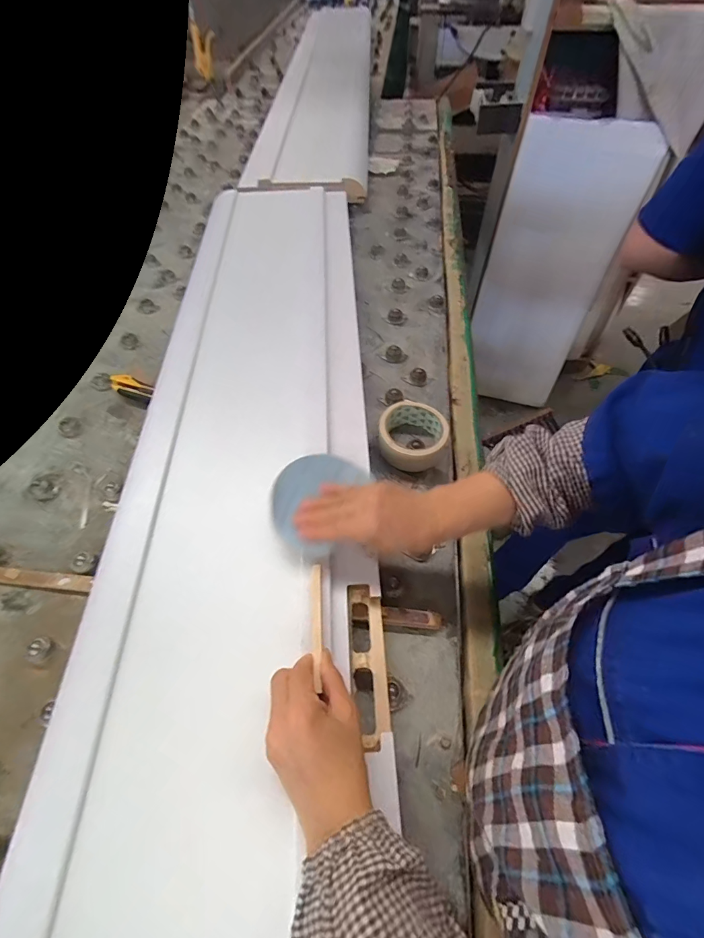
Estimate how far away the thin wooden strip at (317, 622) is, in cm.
37.4
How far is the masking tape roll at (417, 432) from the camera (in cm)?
55.2
